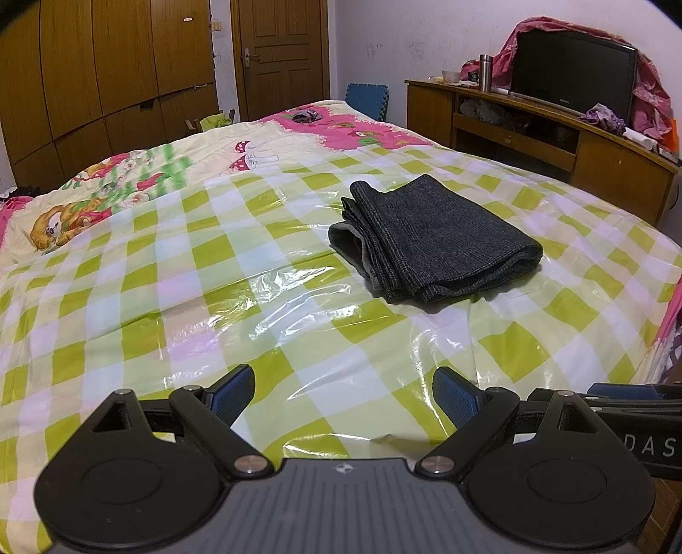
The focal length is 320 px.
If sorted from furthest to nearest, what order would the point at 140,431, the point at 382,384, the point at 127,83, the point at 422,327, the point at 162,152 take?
the point at 127,83 → the point at 162,152 → the point at 422,327 → the point at 382,384 → the point at 140,431

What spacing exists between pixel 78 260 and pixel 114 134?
1822 mm

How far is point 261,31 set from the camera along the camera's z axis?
1.962 meters

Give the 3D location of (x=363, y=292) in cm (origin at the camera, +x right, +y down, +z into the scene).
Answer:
(2.2, -0.2, 34.4)

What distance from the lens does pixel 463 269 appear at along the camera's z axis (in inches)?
12.51

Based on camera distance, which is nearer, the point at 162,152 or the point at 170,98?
the point at 162,152

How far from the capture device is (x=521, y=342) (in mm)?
258

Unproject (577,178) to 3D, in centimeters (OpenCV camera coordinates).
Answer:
(79.0, -39.1, 80.3)

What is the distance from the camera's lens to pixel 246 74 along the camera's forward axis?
2.170 metres

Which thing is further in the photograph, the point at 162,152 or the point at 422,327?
the point at 162,152

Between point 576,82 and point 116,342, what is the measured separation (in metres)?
1.653

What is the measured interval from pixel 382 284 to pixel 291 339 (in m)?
0.108

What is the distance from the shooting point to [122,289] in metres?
0.350

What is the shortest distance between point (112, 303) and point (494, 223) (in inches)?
20.12

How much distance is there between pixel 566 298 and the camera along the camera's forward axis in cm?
29.7

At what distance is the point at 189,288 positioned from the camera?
1.165 feet

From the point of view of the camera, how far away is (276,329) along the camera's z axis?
1.030 ft

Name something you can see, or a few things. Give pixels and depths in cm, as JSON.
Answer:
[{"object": "plastic sheet", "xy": [264, 341], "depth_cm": 30.2}]
